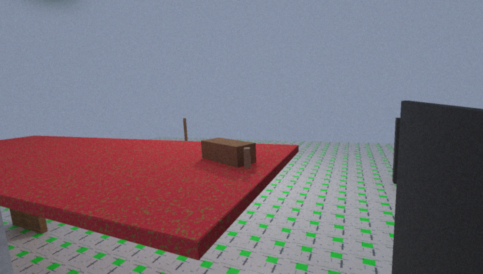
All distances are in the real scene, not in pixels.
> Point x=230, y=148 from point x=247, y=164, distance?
7.0 centimeters
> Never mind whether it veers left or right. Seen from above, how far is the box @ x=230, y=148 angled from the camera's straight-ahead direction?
41°
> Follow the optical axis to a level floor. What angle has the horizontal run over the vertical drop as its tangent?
81°
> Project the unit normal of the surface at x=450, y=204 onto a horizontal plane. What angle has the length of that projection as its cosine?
0°
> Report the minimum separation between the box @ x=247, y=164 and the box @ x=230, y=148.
0.9 centimeters
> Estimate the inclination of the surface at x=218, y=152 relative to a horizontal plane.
90°
